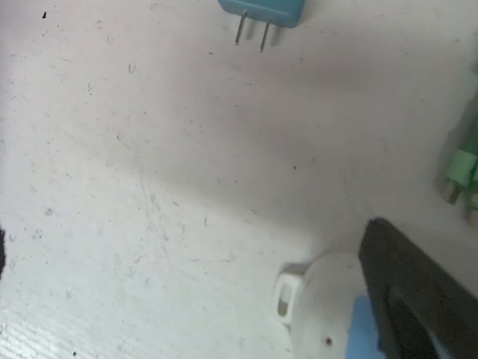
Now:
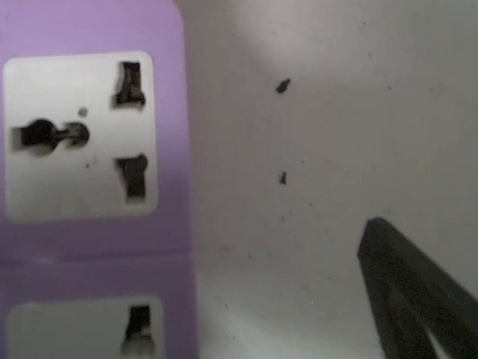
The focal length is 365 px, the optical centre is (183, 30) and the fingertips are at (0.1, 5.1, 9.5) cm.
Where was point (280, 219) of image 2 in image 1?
[41, 35]
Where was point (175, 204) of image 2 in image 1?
out of view
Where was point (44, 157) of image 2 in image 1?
out of view
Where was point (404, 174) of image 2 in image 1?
[108, 2]
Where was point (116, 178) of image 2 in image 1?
out of view
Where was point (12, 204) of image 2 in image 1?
out of view
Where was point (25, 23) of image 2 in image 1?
out of view
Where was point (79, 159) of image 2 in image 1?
out of view
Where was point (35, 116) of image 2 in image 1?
out of view
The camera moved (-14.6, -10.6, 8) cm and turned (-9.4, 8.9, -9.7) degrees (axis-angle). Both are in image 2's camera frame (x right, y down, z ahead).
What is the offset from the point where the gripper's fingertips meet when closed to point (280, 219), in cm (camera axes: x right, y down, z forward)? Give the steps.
Match in image 1: (41, 35)
Lens distortion: small
With the camera's turn undone = (41, 35) rotated by (9.4, -8.9, 9.7) degrees = (-26, -59)
Parallax in x = -26 - 280 = -306 px
Pixels from centre = -26 - 183 = -209 px
Depth = (focal length * move right - pixels from centre * move ahead) / parallax = (365 * (-14.6) - (-209) * 8) / (-306) = (-5329 - (-1672)) / (-306) = -3657 / (-306) = 12.0 cm
Right of the camera ~ 3.2 cm
Down from the camera ~ 5.8 cm
From the fingertips = (right, down, depth) - fingertips = (3.2, 5.8, 12.0) - (0.1, 5.1, 9.5) = (3.1, 0.7, 2.5) cm
Between the fingers? no
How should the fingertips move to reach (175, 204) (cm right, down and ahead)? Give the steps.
Match in image 1: out of view, so can't triangulate
Estimated depth ~ 8.2 cm
Right of the camera ~ -0.2 cm
Down from the camera ~ 3.6 cm
From the fingertips = (right, down, depth) - fingertips = (-0.2, 3.6, 8.2) - (0.1, 5.1, 9.5) = (-0.3, -1.5, -1.3) cm
Between the fingers? no
